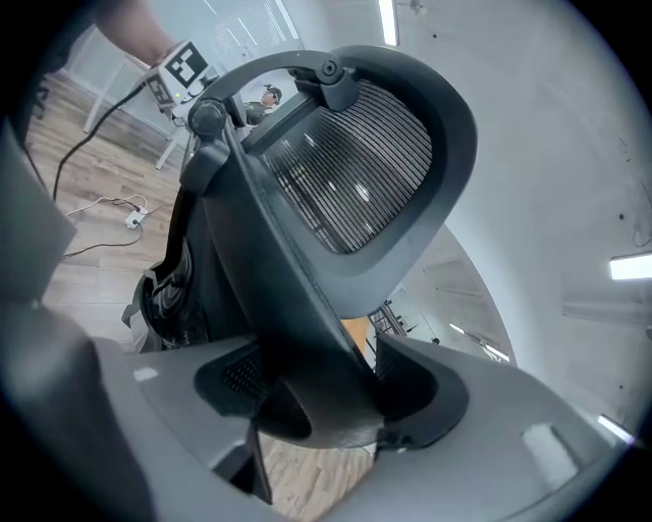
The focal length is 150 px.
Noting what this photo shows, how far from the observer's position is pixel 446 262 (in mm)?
3461

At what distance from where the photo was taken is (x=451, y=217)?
4.848ft

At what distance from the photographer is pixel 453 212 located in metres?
1.473
